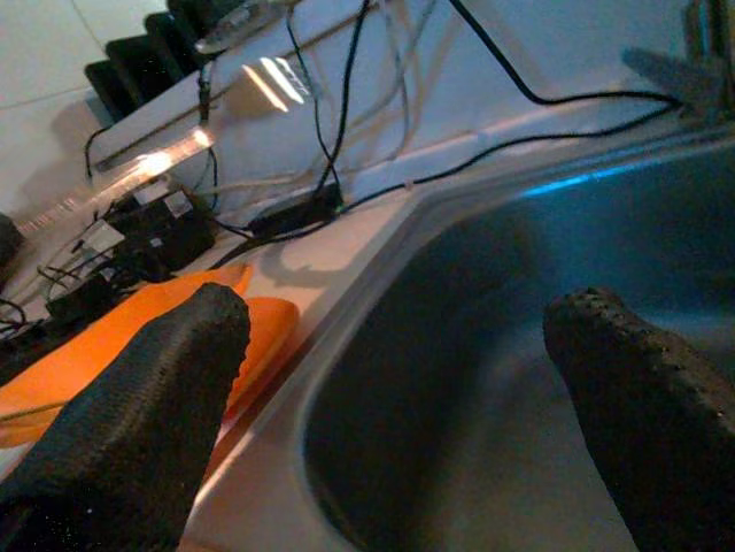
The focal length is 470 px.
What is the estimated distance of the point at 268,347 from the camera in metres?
0.310

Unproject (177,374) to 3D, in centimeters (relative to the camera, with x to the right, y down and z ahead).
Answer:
(-2.9, 1.6, 6.8)

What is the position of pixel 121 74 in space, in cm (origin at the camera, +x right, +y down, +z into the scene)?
(-40.9, -32.0, 74.7)

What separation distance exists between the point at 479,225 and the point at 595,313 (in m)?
0.359

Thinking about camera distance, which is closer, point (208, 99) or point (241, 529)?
point (241, 529)

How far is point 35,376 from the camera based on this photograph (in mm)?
350

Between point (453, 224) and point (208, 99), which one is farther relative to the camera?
point (208, 99)

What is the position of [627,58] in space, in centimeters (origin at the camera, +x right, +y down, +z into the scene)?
(20.2, -16.5, 35.6)

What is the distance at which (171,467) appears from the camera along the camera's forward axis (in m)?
0.066

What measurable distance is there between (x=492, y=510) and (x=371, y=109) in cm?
42.6

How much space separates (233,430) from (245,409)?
0.017 meters

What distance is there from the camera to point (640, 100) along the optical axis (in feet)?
1.360

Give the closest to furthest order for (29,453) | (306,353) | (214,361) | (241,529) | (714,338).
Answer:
(29,453) < (214,361) < (241,529) < (306,353) < (714,338)

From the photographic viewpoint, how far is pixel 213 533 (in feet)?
0.699

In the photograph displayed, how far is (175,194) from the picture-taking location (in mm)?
721

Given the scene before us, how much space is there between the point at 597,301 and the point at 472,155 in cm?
45.5

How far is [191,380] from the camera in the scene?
0.236 ft

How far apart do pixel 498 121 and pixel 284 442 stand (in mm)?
397

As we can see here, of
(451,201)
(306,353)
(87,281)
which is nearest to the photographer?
(306,353)

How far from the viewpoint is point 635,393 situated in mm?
73

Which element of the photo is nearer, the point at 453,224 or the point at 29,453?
the point at 29,453

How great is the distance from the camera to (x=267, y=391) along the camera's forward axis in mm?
301

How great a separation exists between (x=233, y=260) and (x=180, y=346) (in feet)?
1.783
